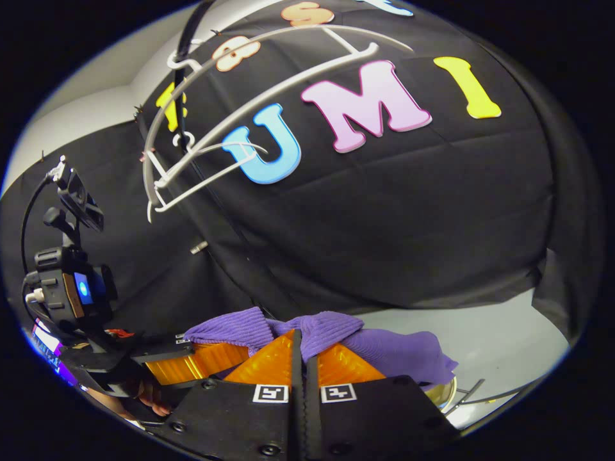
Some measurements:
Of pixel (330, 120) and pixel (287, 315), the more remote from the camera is pixel (287, 315).
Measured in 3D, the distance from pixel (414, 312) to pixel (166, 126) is 176 cm.
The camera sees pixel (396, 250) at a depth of 75 cm.
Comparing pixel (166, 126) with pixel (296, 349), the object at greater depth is pixel (166, 126).
